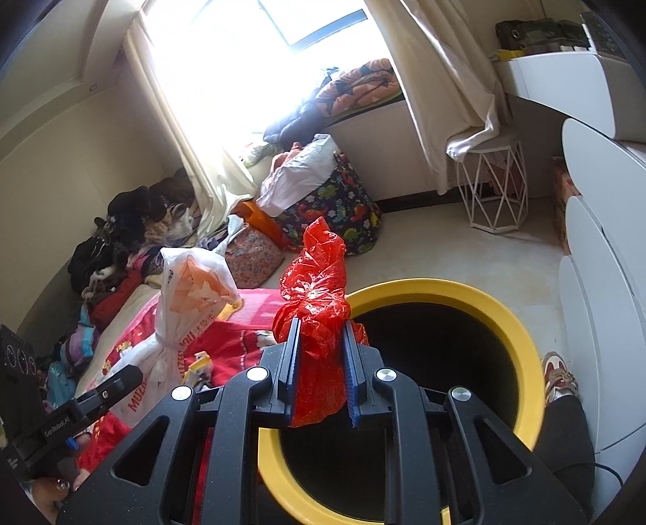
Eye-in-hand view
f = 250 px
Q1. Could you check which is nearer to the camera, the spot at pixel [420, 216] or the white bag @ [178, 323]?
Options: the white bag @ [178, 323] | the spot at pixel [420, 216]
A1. the white bag @ [178, 323]

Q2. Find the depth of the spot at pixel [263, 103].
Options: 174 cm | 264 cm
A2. 174 cm

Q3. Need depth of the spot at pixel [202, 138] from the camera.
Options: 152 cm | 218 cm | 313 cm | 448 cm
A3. 152 cm

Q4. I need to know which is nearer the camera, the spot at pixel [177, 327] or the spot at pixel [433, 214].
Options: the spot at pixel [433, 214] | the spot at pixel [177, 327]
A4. the spot at pixel [177, 327]

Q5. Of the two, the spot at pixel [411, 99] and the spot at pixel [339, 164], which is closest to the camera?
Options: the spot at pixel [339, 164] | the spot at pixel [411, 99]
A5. the spot at pixel [411, 99]

